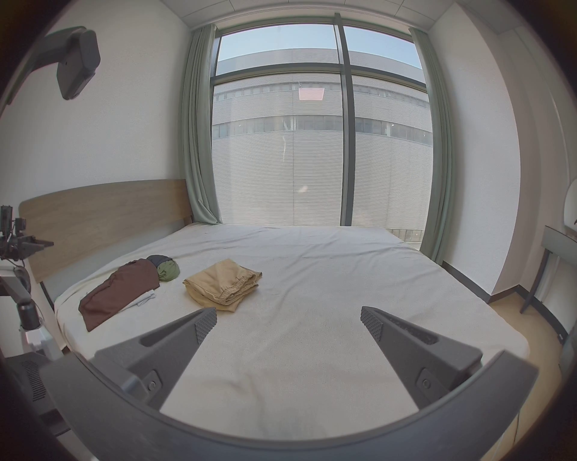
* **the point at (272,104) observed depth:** 51.6 in
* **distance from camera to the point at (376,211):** 55.9 in
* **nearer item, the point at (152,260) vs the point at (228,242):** the point at (152,260)
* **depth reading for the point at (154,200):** 40.3 in
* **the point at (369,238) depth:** 42.6 in
